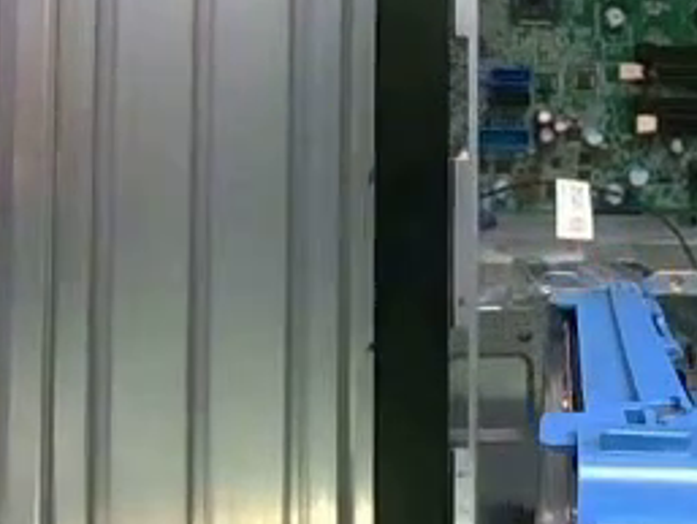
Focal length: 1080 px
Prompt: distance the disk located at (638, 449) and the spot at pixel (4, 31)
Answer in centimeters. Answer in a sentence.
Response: In the real scene, the disk located at (638, 449) and the spot at pixel (4, 31) are separated by 39.7 cm, point to point.

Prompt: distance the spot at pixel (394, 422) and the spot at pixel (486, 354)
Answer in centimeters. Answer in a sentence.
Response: In the real scene, the spot at pixel (394, 422) and the spot at pixel (486, 354) are separated by 17.4 cm, point to point.

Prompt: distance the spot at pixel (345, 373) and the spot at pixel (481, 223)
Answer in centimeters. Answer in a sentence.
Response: In the real scene, the spot at pixel (345, 373) and the spot at pixel (481, 223) are separated by 8.6 cm, point to point.

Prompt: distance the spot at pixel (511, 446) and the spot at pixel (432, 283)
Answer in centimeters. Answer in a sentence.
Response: In the real scene, the spot at pixel (511, 446) and the spot at pixel (432, 283) are separated by 19.4 cm, point to point.

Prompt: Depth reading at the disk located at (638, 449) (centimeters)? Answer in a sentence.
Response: From the lens, the disk located at (638, 449) is about 12.9 cm away.

